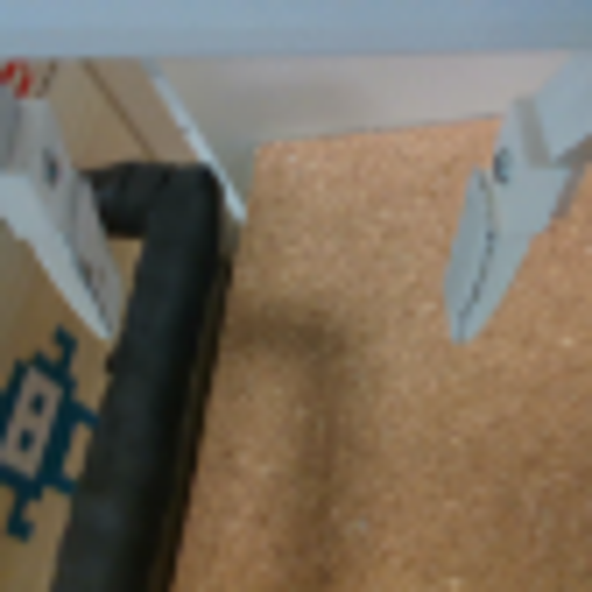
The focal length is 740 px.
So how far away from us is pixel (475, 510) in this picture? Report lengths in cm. The depth is 35.3 centimeters.
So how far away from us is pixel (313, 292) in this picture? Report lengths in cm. The depth is 44.3 centimeters.
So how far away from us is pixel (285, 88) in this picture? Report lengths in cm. The depth is 47.2 centimeters.
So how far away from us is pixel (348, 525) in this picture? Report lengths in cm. The depth is 36.8 centimeters.
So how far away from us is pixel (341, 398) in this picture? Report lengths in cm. The depth is 40.3 centimeters.
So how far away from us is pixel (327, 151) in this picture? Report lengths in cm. The depth is 49.7 centimeters.
